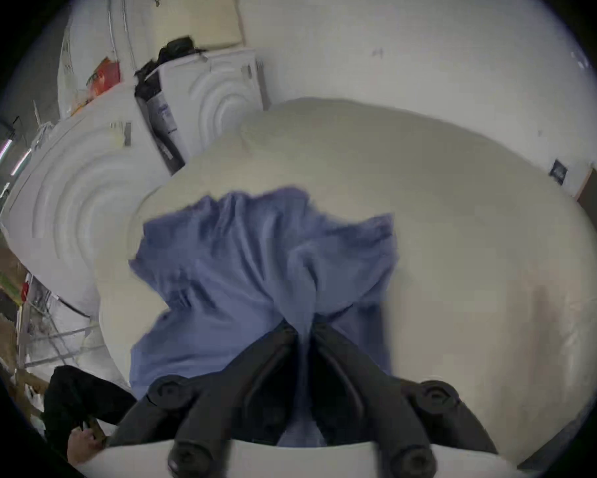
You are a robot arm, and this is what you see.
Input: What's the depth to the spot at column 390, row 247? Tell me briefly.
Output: In camera coordinates, the spot at column 390, row 247 has a depth of 0.198 meters.
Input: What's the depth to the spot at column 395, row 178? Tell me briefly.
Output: In camera coordinates, the spot at column 395, row 178 has a depth of 0.284 meters.
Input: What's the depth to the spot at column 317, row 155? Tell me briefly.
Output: In camera coordinates, the spot at column 317, row 155 has a depth of 0.354 meters.
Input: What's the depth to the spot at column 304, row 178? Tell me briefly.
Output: In camera coordinates, the spot at column 304, row 178 has a depth of 0.306 meters.
